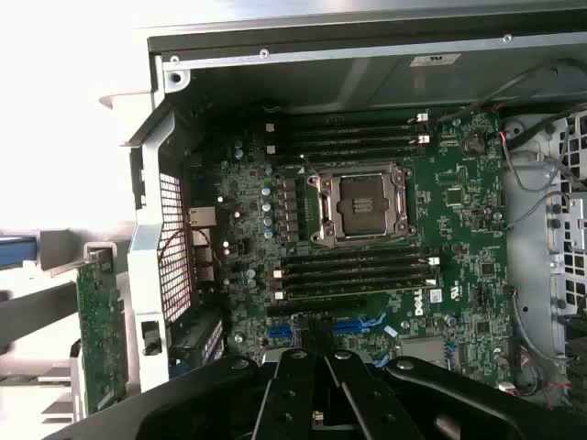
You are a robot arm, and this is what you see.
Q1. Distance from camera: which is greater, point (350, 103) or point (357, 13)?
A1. point (350, 103)

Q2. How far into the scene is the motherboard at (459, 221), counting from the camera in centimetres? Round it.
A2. 35 cm

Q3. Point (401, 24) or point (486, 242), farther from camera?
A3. point (486, 242)

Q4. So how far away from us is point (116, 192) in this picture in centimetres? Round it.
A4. 37 cm

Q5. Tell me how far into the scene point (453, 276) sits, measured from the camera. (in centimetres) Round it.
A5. 35 cm

